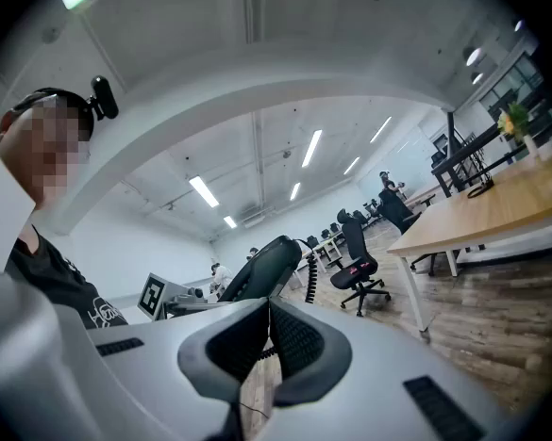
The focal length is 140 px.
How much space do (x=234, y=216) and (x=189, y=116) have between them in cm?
482.5

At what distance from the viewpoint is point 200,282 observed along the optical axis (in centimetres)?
338.6

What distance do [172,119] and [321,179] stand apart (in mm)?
6189

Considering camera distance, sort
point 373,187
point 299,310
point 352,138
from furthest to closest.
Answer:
point 373,187 → point 352,138 → point 299,310

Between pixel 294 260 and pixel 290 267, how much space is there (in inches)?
0.43

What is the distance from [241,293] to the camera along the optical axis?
175mm

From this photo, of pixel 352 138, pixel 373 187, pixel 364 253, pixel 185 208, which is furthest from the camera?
pixel 373 187

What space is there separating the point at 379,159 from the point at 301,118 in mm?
4204

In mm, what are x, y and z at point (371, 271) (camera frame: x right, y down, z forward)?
(1124, 593, 1445)

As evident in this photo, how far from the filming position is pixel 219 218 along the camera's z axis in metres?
4.937

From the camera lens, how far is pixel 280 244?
19.1 centimetres

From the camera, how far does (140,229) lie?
215.2cm

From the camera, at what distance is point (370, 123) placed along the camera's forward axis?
431.6 centimetres

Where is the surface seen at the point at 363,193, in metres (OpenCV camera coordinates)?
(4.064, -1.271, 6.016)

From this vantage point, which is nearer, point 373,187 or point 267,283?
point 267,283

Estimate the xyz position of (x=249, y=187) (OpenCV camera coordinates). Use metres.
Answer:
(-0.829, -1.062, 4.399)

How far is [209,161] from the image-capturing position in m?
2.708

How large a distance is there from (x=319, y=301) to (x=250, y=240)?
380.9 centimetres

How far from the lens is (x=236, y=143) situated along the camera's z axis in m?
2.706

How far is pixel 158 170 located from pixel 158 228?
1472 millimetres

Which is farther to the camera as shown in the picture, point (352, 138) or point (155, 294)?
point (352, 138)

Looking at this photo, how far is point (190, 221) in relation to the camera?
3.967 metres

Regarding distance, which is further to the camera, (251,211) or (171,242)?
(251,211)
